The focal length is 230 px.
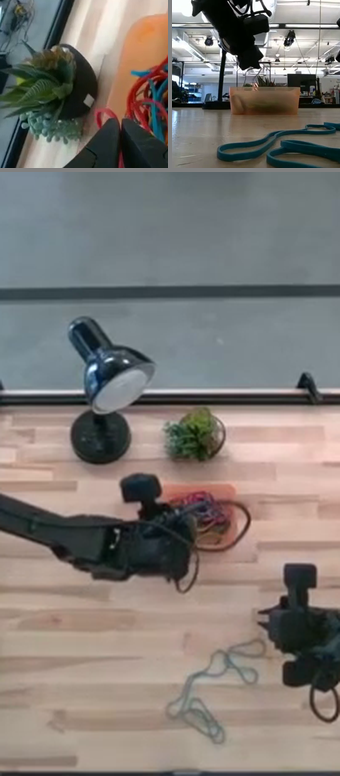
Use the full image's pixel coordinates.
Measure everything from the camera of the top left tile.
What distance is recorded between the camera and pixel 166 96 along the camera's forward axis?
182 millimetres

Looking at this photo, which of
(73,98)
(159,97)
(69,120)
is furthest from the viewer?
(69,120)

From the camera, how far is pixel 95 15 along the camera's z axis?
0.384 meters

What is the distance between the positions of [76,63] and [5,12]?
121.30 inches

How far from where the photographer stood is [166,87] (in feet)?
0.597

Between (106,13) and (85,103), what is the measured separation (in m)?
0.157

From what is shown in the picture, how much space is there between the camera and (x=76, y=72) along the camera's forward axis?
269 mm

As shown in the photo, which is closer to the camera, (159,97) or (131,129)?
(131,129)

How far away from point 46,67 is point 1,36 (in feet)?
10.130

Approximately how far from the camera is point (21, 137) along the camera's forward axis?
1.320ft

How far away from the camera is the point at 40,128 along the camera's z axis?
0.283m

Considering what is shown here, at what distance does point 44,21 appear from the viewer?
2.414m

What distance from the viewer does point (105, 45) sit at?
33.9 cm

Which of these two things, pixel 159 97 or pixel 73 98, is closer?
pixel 159 97

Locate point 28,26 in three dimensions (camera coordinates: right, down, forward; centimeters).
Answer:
(-62.3, -64.4, 264.8)

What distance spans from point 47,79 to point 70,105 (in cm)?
4.1

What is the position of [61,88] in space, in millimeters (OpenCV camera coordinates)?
(-23, 5, 249)
